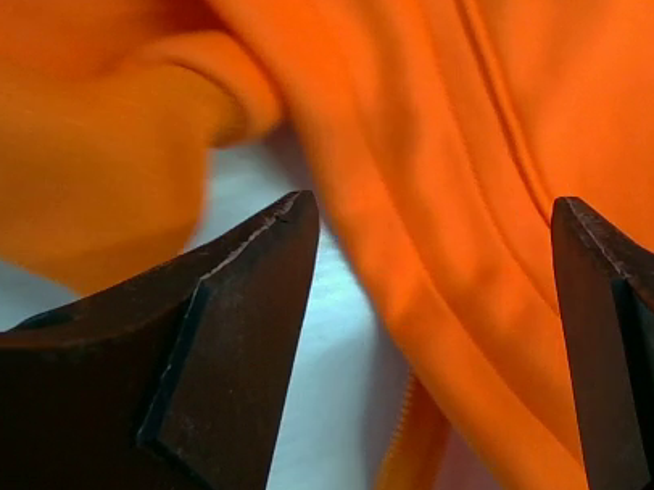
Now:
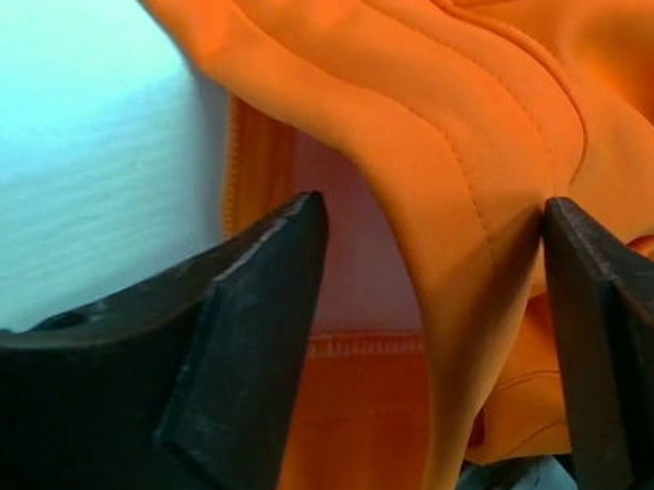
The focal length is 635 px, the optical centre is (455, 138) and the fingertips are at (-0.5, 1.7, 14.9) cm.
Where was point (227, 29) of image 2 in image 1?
[415, 296]
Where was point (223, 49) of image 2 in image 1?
[408, 313]
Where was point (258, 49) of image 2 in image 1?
[438, 320]
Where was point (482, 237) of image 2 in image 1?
out of view
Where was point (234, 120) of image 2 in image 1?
[408, 395]
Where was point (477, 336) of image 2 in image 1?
out of view
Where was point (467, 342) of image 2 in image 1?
out of view
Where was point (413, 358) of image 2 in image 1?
out of view
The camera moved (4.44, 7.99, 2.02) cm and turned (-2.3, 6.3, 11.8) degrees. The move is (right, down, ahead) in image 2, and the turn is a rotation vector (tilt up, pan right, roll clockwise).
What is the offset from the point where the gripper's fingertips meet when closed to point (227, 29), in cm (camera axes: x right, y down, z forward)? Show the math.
Same point in image 1: (415, 296)
Lens distortion: small
With the camera's turn undone = (415, 296) rotated by (2.3, -6.3, -11.8) degrees = (376, 283)
Disparity in y = 283 - 29 = 254 px
Pixels from centre = 283 - 138 = 145 px
Depth = (focal length * move down - pixels from centre * move ahead) / disparity = (635 * 7.99 - 145 * 2.02) / 254 = (5073.65 - 292.9) / 254 = 4780.75 / 254 = 18.8 cm
Right of the camera = (x - centre x) * depth / focal length = (227 - 455) * 18.8 / 635 = -6.8 cm
Down from the camera = (y - centre y) * depth / focal length = (29 - 138) * 18.8 / 635 = -3.2 cm
Offset = (right, down, depth) - fingertips = (-6.8, -3.2, 18.8) - (-0.5, 1.7, 14.9) = (-6.3, -4.9, 3.9) cm
Between the fingers? no
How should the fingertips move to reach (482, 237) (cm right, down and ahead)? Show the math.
Same point in image 1: out of view, so can't triangulate
Estimated depth: about 14.3 cm
Right of the camera = (x - centre x) * depth / focal length = (482 - 455) * 14.3 / 635 = 0.6 cm
Down from the camera = (y - centre y) * depth / focal length = (237 - 138) * 14.3 / 635 = 2.2 cm
Offset = (right, down, depth) - fingertips = (0.6, 2.2, 14.3) - (-0.5, 1.7, 14.9) = (1.1, 0.5, -0.6) cm
Between the fingers? yes
